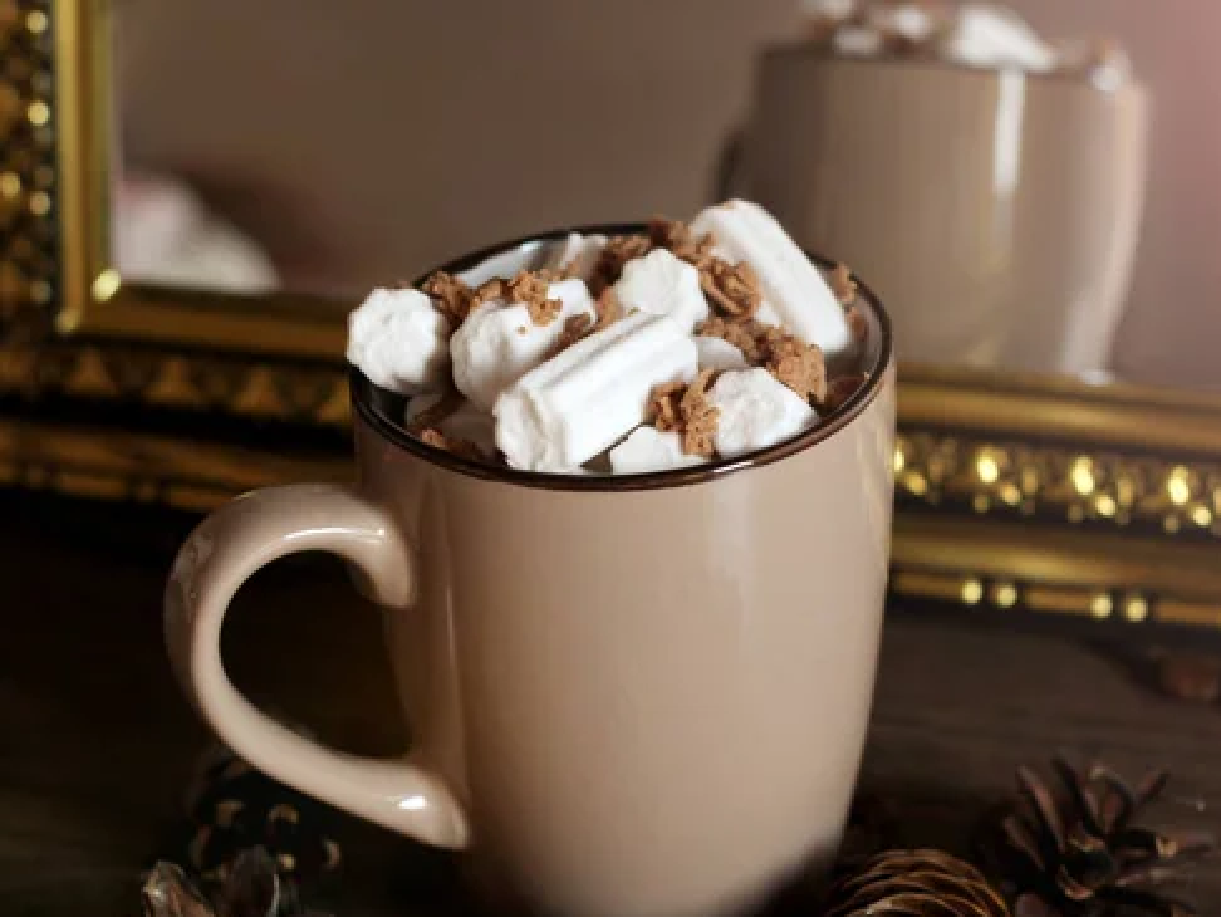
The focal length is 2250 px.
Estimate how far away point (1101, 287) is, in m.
0.503
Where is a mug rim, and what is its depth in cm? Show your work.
Location: (626, 481)
Edges: (355, 410), (883, 385)
Span in pixels = sqrt((883 - 355)^2 + (410 - 385)^2) = 529 px
Real span ≈ 8.6 cm
Distance = focal length * real span / span in pixels = 2250 * 8.6 / 529 = 36.6 cm
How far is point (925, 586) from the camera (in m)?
0.522
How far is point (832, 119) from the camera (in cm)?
49.9
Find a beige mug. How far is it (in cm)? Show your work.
Location: (589, 661)
Edges: (167, 631), (870, 687)
Span in pixels = sqrt((870 - 167)^2 + (687 - 631)^2) = 705 px
Real span ≈ 11.6 cm
Distance = focal length * real span / span in pixels = 2250 * 11.6 / 705 = 37.0 cm
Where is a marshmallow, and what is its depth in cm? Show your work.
Location: (591, 393)
Edges: (503, 450), (684, 330)
Span in pixels = sqrt((684 - 503)^2 + (450 - 330)^2) = 217 px
Real span ≈ 3.4 cm
Distance = focal length * real span / span in pixels = 2250 * 3.4 / 217 = 35.3 cm
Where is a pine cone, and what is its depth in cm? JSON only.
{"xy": [1091, 860], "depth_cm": 41.3}
